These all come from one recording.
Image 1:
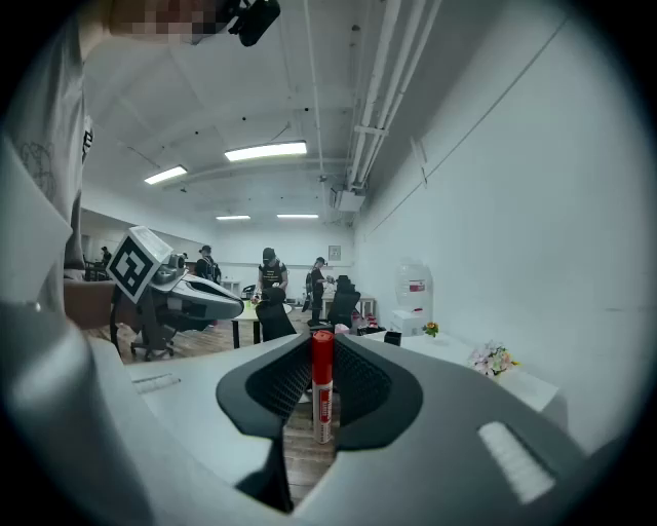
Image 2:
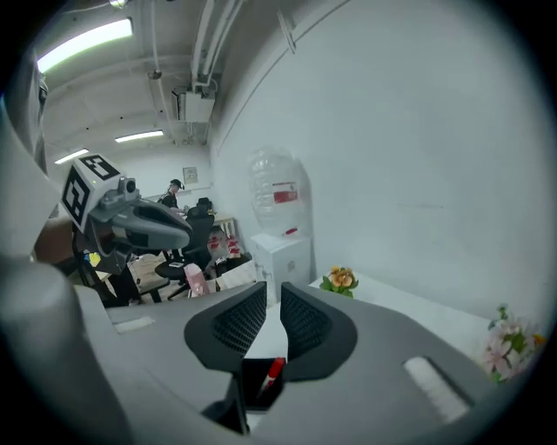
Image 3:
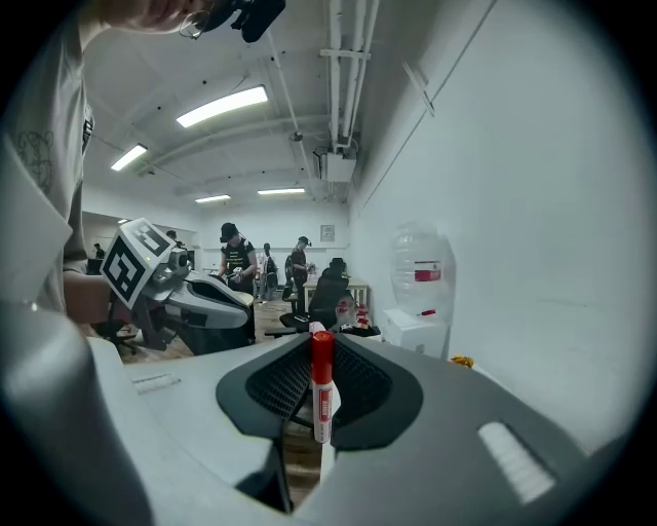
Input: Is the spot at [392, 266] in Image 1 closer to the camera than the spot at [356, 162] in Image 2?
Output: nope
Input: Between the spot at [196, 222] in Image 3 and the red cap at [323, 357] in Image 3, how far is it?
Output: 6.51 meters
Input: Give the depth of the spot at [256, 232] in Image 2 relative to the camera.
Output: 1.52 meters
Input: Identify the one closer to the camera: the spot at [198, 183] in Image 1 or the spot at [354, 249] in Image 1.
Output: the spot at [198, 183] in Image 1
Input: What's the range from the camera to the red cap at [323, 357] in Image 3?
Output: 0.10 meters
